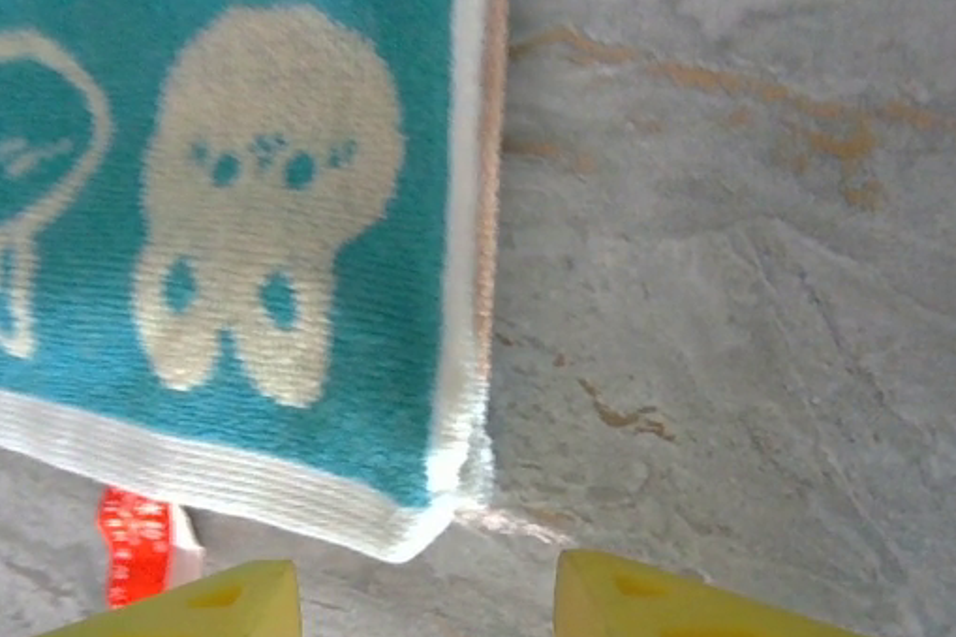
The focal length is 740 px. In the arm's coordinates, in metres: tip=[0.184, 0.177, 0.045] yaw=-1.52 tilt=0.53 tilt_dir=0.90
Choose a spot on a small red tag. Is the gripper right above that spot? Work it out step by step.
Small red tag: pixel (136, 542)
Where the gripper would land: (504, 506)
Gap right in the picture ≈ -0.071 m
Gap up in the picture ≈ -0.012 m
Picture right, in the arm's axes = (cos(yaw), sin(yaw)) = (cos(-1.52), sin(-1.52)) = (0.051, -0.999)
Picture up, in the arm's axes = (-sin(yaw), cos(yaw)) = (0.999, 0.051)
Move = gap right × picture right + gap up × picture up = -0.071 × (0.051, -0.999) + (-0.012) × (0.999, 0.051) = (-0.016, 0.070) m
Target = tip + move = (0.184, 0.177) + (-0.016, 0.070) = (0.168, 0.247) m
Length of the move = √((-0.016)² + 0.070²) = 0.072 m
Lined up (within 0.02 m)? 0.072 ≥ 0.02, so no
